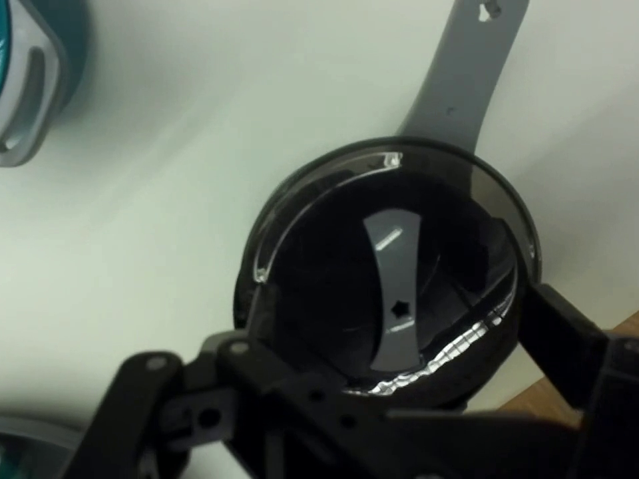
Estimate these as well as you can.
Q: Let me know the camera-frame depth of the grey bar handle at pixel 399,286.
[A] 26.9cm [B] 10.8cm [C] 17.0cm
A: C
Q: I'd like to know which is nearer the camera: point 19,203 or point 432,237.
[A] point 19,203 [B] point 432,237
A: B
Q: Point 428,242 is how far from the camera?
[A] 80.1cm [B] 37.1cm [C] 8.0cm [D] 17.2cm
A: D
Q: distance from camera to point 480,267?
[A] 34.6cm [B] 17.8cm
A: B
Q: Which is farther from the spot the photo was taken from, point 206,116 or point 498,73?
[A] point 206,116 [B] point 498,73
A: A
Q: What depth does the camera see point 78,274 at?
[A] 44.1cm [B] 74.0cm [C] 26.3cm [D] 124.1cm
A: C
